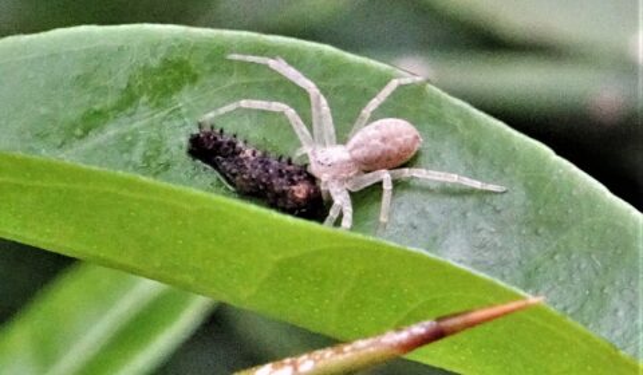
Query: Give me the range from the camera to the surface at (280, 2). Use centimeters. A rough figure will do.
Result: about 11 cm
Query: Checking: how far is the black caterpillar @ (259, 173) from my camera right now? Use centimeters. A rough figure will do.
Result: about 8 cm
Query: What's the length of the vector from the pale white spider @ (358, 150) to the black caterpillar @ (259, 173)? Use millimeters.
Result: about 12 mm
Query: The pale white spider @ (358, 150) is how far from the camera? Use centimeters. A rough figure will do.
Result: about 9 cm
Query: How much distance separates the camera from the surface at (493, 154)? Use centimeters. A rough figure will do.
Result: about 7 cm
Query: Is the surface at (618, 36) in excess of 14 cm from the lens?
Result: no
